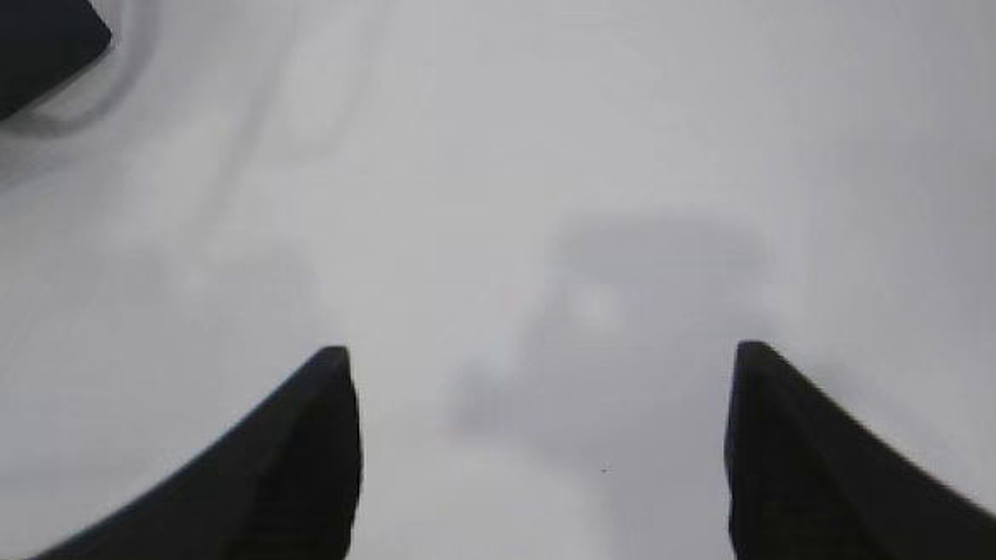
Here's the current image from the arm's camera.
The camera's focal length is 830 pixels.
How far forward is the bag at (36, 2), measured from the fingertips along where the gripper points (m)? 0.335 m.
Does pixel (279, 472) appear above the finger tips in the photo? No.
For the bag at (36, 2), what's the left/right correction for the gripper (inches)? Left by 9.6 in.
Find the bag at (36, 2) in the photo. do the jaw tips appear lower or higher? Lower.
